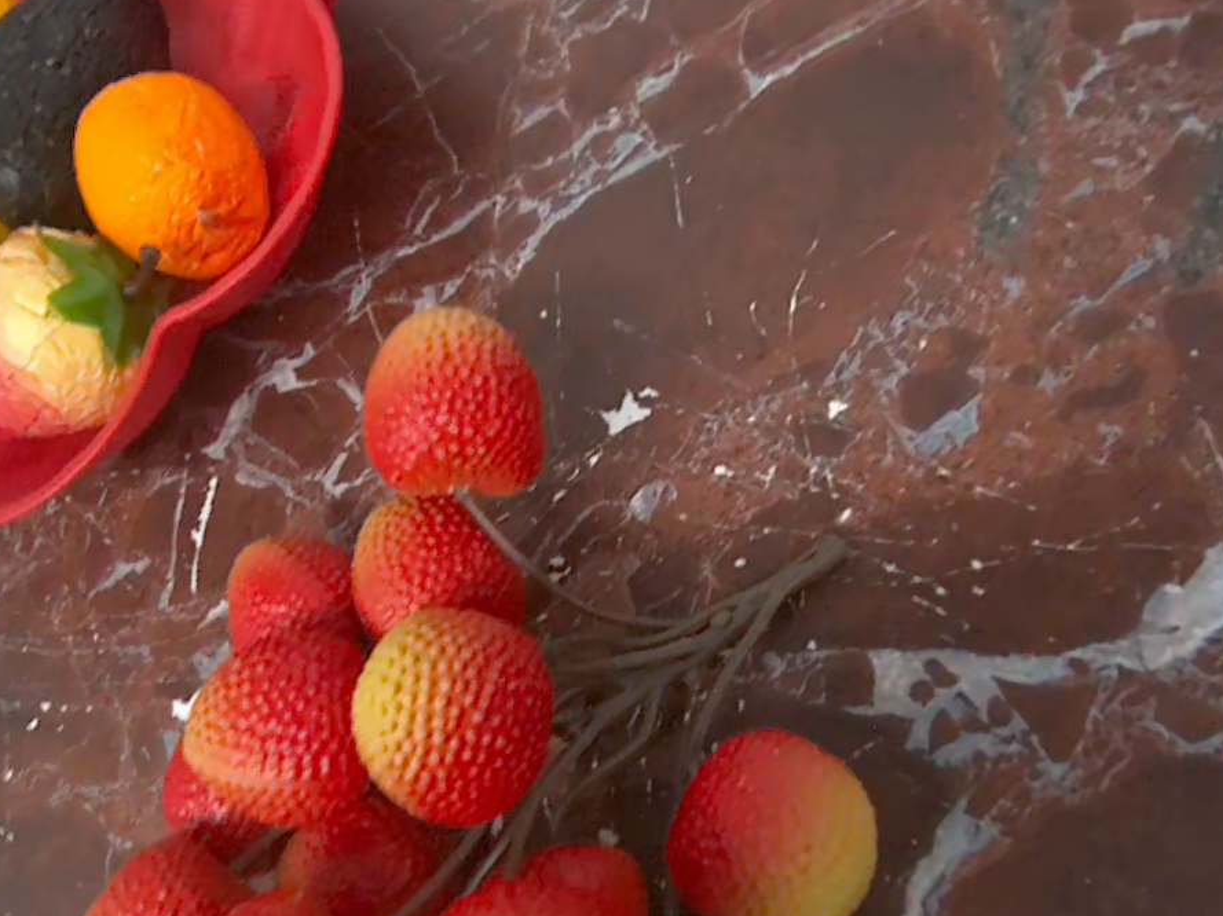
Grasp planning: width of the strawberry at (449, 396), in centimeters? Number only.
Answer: 3.6
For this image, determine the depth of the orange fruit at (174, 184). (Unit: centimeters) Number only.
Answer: 24.4
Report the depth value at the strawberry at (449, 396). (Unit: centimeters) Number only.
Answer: 18.5
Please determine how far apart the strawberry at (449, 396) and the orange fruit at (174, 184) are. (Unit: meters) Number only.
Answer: 0.120
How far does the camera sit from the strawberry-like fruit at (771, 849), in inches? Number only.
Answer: 6.5
